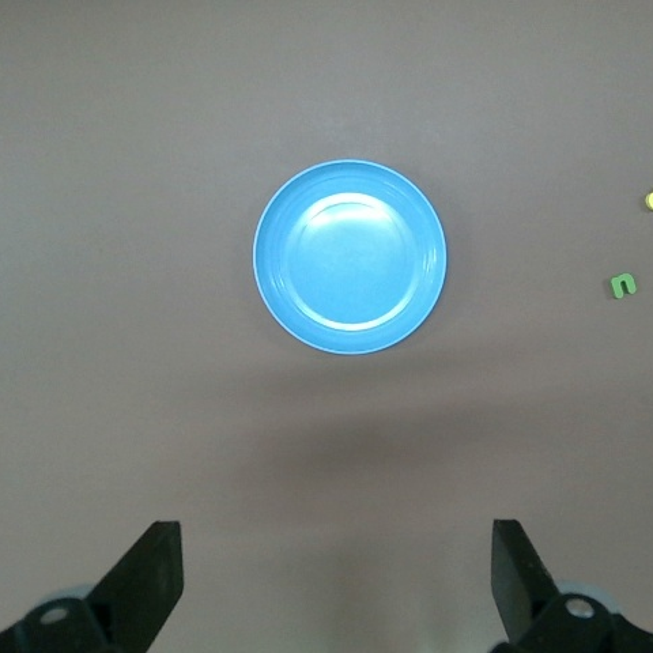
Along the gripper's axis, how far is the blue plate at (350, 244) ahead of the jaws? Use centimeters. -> Approximately 40.0 cm.
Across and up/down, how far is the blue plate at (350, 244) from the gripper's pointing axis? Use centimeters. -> Left by 1.3 cm, up by 12.0 cm.
